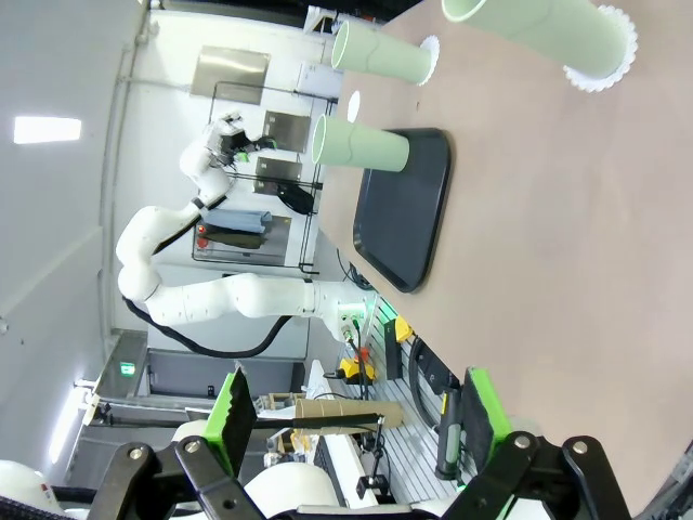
which one is more distant pixel <292, 40> or pixel <531, 485> Pixel <292, 40>.
which one is more distant pixel <50, 74> or pixel <330, 301> Pixel <50, 74>.
which one is more distant pixel <308, 26> or pixel <167, 106> Pixel <167, 106>.
